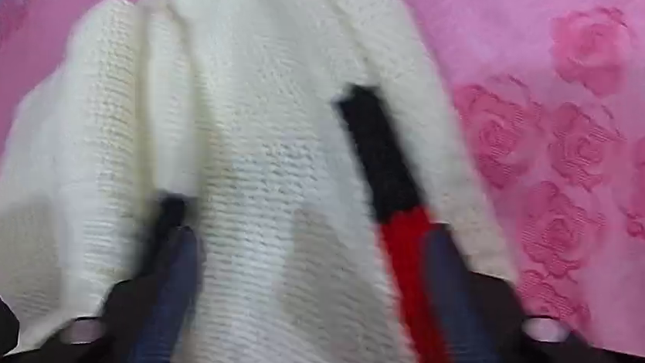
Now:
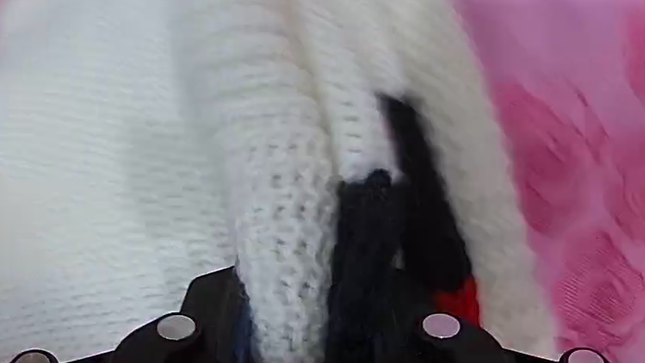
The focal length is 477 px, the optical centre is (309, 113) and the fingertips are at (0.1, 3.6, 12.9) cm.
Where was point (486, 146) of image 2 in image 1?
[446, 126]
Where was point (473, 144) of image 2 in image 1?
[436, 119]
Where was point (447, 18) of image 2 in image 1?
[409, 36]
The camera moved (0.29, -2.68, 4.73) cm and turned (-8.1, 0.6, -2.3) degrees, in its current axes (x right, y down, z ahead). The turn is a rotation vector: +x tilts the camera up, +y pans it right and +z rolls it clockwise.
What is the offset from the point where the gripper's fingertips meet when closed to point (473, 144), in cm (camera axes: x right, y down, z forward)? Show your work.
Same point in image 1: (436, 119)
Lens distortion: small
Corrected for the turn = (436, 119) rotated by (8.1, -0.6, 2.3) degrees = (433, 56)
Parallax in y = 56 - 144 = -88 px
Pixels from centre = 56 - 113 = -57 px
Depth = (focal length * move down - pixels from centre * move ahead) / parallax = (477 * (-2.68) - (-57) * 4.73) / (-88) = (-1278.36 - (-269.61)) / (-88) = -1008.75 / (-88) = 11.5 cm
Right of the camera ~ 4.1 cm
Down from the camera ~ 0.8 cm
From the fingertips = (right, down, depth) - fingertips = (4.1, 0.8, 11.5) - (0.1, 3.6, 12.9) = (4.0, -2.8, -1.4) cm
Between the fingers? no
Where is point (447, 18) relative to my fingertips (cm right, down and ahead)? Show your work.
Same point in image 1: (409, 36)
Lens distortion: small
Corrected for the turn = (409, 36) rotated by (8.1, -0.6, 2.3) degrees = (411, -31)
Parallax in y = -31 - 18 = -49 px
Pixels from centre = -31 - 113 = -144 px
Depth = (focal length * move down - pixels from centre * move ahead) / parallax = (477 * (-2.68) - (-144) * 4.73) / (-49) = (-1278.36 - (-681.12)) / (-49) = -597.24 / (-49) = 12.2 cm
Right of the camera ~ 3.7 cm
Down from the camera ~ -2.5 cm
From the fingertips = (right, down, depth) - fingertips = (3.7, -2.5, 12.2) - (0.1, 3.6, 12.9) = (3.6, -6.1, -0.7) cm
Between the fingers? no
